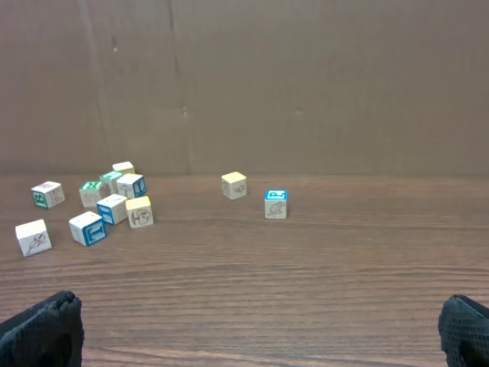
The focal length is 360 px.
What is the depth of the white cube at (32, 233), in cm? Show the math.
Actual size ≈ 3.7 cm
Opposite edges: (29, 223), (37, 252)
Apparent size = √((37 - 29)² + (252 - 223)²) = 30 px
Distance = focal length × actual size / apparent size = 360 × 3.7 / 30 = 44.4 cm
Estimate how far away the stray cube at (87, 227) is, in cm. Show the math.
Actual size ≈ 4.1 cm
Opposite edges: (81, 214), (95, 243)
Apparent size = √((95 - 81)² + (243 - 214)²) = 32 px
Distance = focal length × actual size / apparent size = 360 × 4.1 / 32 = 46.1 cm
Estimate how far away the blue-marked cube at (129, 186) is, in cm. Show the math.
Actual size ≈ 4.0 cm
Opposite edges: (118, 186), (145, 186)
Apparent size = 145 - 118 = 27 px
Distance = focal length × actual size / apparent size = 360 × 4.0 / 27 = 53.3 cm
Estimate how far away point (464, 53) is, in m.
0.545
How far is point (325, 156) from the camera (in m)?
0.631
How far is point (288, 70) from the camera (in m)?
0.570
